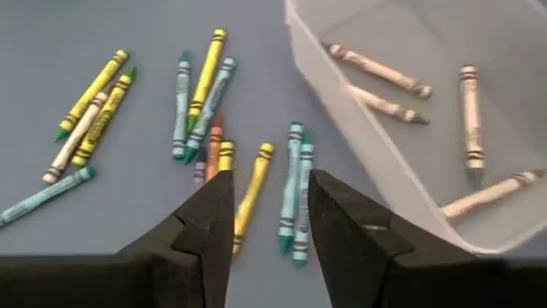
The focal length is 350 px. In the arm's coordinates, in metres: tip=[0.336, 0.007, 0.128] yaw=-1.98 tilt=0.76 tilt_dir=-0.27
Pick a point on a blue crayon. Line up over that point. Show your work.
Blue crayon: pixel (227, 68)
Spot straight below the gripper: (282, 231)
Error right in the image ~ -0.037 m
Error up in the image ~ 0.122 m
Image right, in the arm's axes = (cos(yaw), sin(yaw)) = (cos(-1.98), sin(-1.98)) = (-0.398, -0.917)
Image up, in the arm's axes = (-sin(yaw), cos(yaw)) = (0.917, -0.398)
Move = error right * image right + error up * image up = -0.037 * (-0.398, -0.917) + 0.122 * (0.917, -0.398) = (0.127, -0.015) m
Target = tip + move = (0.336, 0.007) + (0.127, -0.015) = (0.463, -0.008) m
Length of the move = sqrt(0.127**2 + (-0.015)**2) = 0.128 m
Lined up to begin with (within 0.02 m)? 0.128 >= 0.02, so no
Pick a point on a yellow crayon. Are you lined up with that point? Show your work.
Yellow crayon: pixel (121, 56)
Spot straight below the gripper: (282, 231)
Error right in the image ~ -0.125 m
Error up in the image ~ 0.138 m
Image right, in the arm's axes = (cos(yaw), sin(yaw)) = (cos(-1.98), sin(-1.98)) = (-0.398, -0.917)
Image up, in the arm's axes = (-sin(yaw), cos(yaw)) = (0.917, -0.398)
Move = error right * image right + error up * image up = -0.125 * (-0.398, -0.917) + 0.138 * (0.917, -0.398) = (0.176, 0.060) m
Target = tip + move = (0.336, 0.007) + (0.176, 0.060) = (0.512, 0.067) m
Length of the move = sqrt(0.176**2 + 0.060**2) = 0.186 m
Lined up (within 0.02 m)? 0.186 >= 0.02, so no
